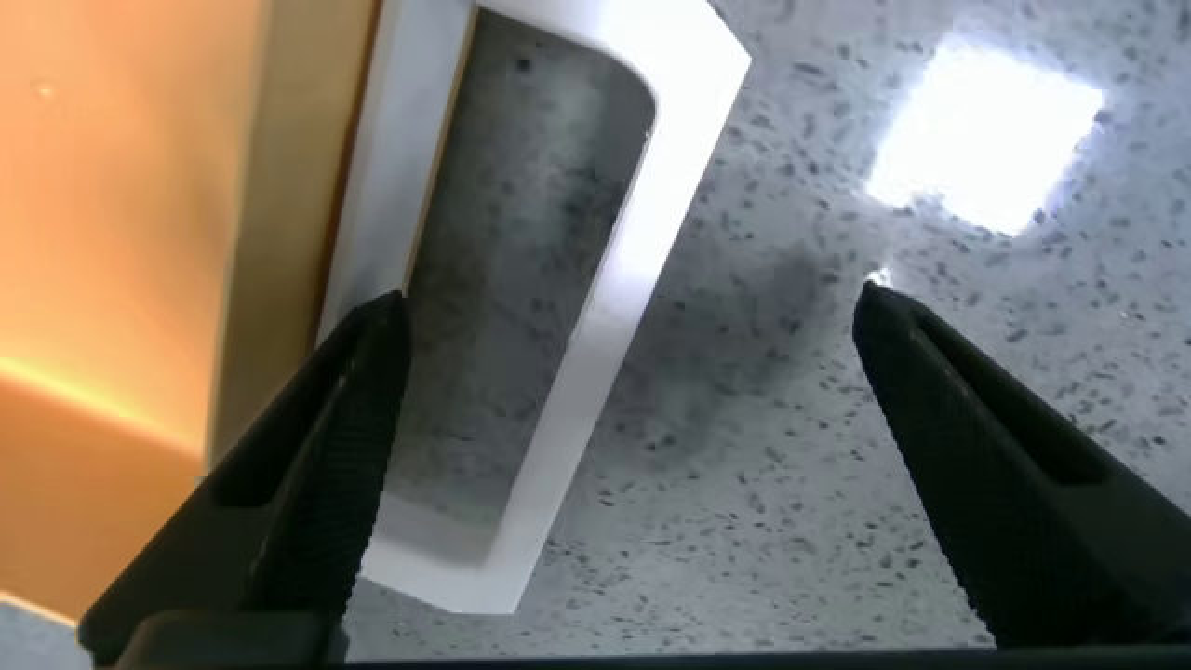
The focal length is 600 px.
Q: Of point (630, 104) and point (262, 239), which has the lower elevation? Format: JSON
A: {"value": "point (630, 104)"}
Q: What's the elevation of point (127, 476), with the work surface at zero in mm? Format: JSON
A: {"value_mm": 32}
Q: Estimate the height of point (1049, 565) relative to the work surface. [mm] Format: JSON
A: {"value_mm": 83}
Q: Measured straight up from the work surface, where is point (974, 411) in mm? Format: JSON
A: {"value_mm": 66}
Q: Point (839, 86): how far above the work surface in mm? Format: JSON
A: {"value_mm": 0}
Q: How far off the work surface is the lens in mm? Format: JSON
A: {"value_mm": 148}
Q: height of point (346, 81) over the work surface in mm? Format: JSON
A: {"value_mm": 37}
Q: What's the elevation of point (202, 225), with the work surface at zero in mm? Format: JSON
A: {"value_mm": 17}
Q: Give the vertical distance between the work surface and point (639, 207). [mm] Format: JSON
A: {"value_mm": 27}
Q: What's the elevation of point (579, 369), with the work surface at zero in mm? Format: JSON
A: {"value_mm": 26}
